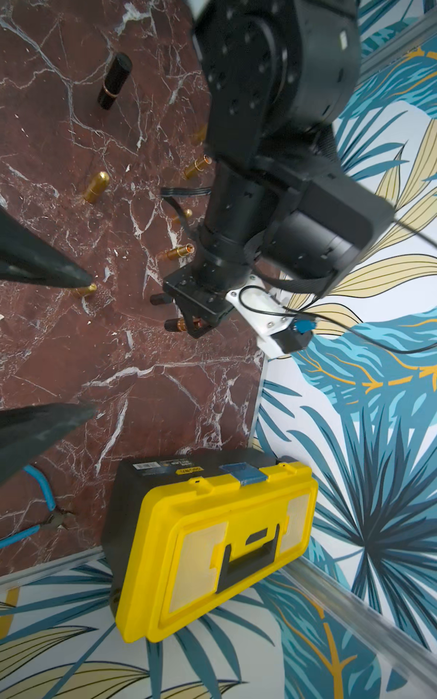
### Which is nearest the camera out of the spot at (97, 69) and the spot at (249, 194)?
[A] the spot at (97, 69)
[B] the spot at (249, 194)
B

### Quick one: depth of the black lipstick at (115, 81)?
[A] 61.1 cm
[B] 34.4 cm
B

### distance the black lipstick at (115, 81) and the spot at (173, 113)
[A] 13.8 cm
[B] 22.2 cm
A

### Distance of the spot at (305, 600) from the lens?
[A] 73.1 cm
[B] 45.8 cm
B

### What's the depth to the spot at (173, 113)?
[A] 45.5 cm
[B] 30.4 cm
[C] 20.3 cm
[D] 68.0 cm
A

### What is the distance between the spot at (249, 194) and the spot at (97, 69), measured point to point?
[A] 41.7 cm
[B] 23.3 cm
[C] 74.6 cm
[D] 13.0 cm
A

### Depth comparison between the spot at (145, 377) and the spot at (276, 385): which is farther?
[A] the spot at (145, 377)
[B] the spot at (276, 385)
B

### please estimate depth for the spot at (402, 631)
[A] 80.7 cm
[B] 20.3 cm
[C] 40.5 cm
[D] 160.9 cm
C

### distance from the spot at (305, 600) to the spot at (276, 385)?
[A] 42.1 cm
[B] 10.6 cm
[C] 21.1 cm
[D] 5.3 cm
A

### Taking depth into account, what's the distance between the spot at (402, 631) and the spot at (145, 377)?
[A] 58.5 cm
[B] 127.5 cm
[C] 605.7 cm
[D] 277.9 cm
A

